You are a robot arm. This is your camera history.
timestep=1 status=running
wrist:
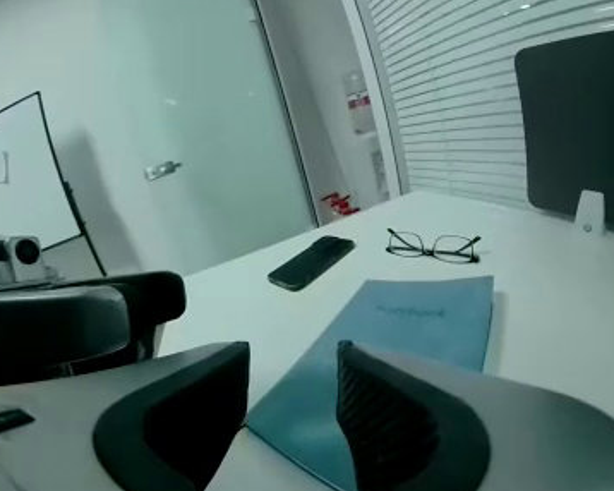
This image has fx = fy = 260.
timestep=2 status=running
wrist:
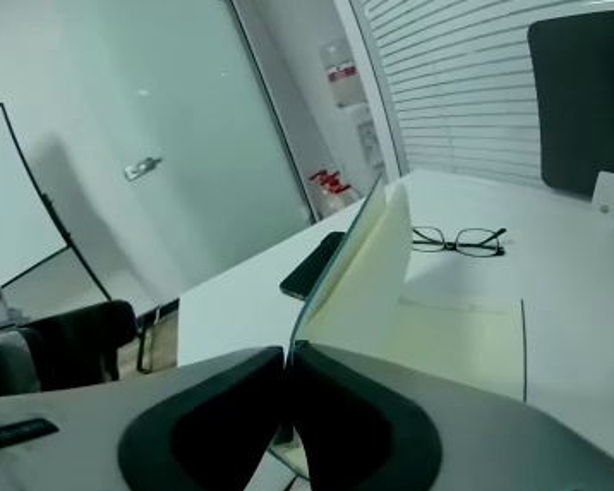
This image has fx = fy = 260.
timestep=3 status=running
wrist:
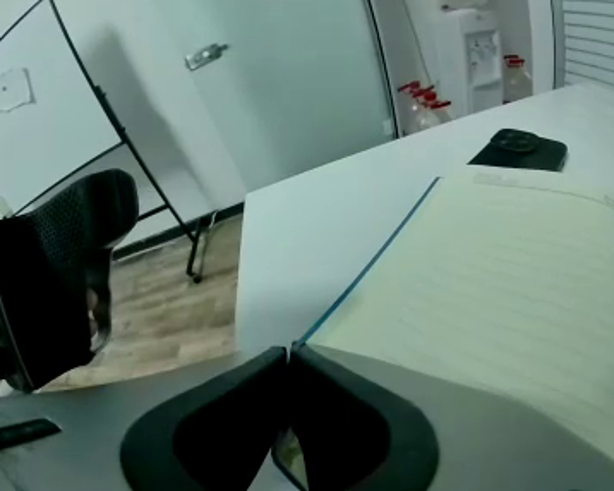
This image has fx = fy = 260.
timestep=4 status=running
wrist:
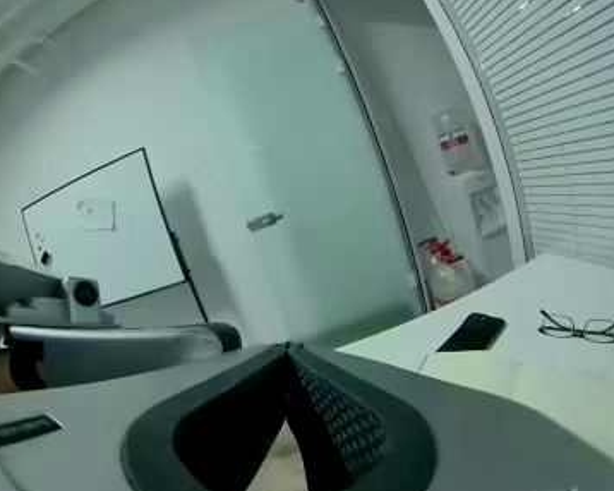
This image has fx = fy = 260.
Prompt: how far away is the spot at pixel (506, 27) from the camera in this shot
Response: about 14.9 inches

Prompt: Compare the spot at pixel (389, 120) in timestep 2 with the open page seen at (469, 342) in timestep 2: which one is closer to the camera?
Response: the open page seen at (469, 342) in timestep 2

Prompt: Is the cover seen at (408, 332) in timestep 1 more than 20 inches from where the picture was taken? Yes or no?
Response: no

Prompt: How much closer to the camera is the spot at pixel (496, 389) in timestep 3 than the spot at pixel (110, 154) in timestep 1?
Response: 48.5 inches

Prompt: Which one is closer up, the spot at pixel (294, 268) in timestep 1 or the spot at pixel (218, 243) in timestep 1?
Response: the spot at pixel (294, 268) in timestep 1

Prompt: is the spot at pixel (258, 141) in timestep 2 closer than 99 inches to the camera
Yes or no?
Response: yes

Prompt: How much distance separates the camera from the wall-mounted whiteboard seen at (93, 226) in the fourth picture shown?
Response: about 54.1 inches

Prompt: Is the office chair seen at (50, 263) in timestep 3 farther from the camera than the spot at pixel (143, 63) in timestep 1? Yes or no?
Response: no

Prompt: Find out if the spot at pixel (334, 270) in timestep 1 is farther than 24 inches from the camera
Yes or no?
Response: no

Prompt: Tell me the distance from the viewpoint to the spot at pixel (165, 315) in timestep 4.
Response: about 68.3 inches

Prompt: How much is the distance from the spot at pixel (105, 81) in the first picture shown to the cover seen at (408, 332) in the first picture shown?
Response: about 77.8 inches

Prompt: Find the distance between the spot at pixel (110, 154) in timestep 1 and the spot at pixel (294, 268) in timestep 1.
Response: about 64.9 inches

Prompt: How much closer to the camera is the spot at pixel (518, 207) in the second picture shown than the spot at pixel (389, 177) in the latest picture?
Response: 45.5 inches

